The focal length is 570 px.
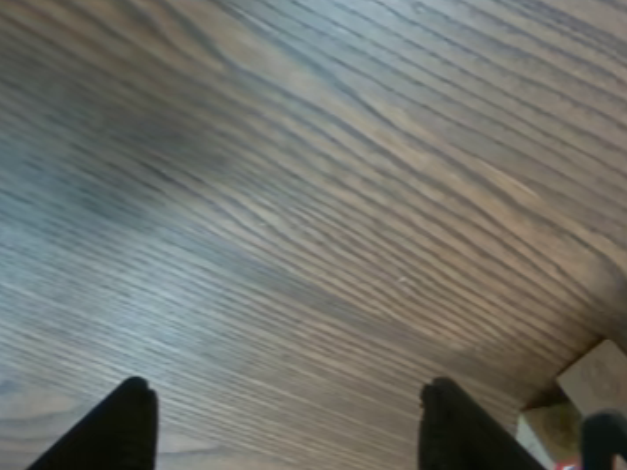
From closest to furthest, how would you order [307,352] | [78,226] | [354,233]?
[78,226], [354,233], [307,352]

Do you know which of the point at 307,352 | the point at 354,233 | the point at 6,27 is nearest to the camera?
the point at 6,27

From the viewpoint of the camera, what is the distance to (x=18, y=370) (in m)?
0.216

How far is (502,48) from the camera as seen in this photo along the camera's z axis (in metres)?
0.189

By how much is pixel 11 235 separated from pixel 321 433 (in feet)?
0.516

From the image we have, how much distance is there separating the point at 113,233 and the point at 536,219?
6.23 inches

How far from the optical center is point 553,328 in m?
0.257

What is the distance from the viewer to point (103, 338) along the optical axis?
0.708 feet

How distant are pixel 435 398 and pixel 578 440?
0.213 metres

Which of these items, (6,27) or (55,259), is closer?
(6,27)

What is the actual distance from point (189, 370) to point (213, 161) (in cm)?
9.1

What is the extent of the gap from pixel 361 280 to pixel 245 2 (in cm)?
11.2

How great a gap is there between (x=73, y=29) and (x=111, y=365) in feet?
0.420

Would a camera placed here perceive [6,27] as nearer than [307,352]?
Yes

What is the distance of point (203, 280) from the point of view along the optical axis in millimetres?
211

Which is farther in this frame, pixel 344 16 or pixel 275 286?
pixel 275 286

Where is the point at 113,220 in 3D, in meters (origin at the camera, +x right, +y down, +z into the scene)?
(-0.069, -0.005, 0.193)

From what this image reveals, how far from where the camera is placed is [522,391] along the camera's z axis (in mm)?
274

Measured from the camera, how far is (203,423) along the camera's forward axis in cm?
24.7

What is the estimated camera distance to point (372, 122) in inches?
7.59

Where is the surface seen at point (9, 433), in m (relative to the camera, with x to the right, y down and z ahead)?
(-0.125, 0.082, 0.230)

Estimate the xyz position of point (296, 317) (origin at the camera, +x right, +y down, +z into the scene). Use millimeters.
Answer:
(-7, 32, 228)

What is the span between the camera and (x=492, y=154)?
20.8 centimetres
